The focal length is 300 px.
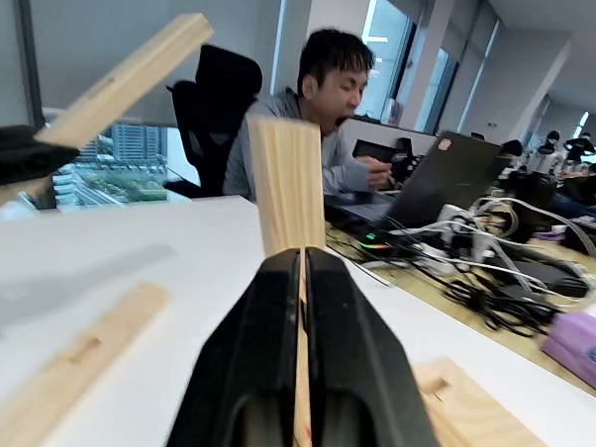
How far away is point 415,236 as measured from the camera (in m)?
0.64

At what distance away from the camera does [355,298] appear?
0.07 m

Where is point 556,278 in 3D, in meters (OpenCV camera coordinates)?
(0.552, 0.117, 0.625)

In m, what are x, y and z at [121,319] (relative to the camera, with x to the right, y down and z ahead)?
(-0.198, 0.108, 0.337)

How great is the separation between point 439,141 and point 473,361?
38.8 cm

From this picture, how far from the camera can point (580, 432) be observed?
292 mm

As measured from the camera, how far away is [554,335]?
40.1 centimetres

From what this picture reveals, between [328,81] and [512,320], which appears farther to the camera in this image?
[328,81]

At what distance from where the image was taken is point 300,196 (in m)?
0.13

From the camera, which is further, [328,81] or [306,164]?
[328,81]

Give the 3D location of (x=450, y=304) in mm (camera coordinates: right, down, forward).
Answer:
(259, 137, 499)

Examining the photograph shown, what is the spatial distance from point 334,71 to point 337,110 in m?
0.10

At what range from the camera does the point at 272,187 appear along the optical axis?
4.87 inches

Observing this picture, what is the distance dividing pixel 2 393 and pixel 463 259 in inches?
27.31

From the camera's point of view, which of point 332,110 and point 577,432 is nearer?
point 577,432

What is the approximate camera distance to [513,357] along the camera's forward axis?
0.39 m

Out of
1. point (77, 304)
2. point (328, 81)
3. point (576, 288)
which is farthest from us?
point (328, 81)

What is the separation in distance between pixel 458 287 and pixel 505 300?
7.2cm

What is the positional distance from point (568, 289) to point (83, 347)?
836mm

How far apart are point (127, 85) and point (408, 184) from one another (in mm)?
503

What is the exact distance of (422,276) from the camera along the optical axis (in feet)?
1.87

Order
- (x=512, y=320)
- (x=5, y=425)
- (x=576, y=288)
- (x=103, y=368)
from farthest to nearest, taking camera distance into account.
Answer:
(x=576, y=288), (x=512, y=320), (x=103, y=368), (x=5, y=425)

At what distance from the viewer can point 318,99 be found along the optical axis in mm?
895
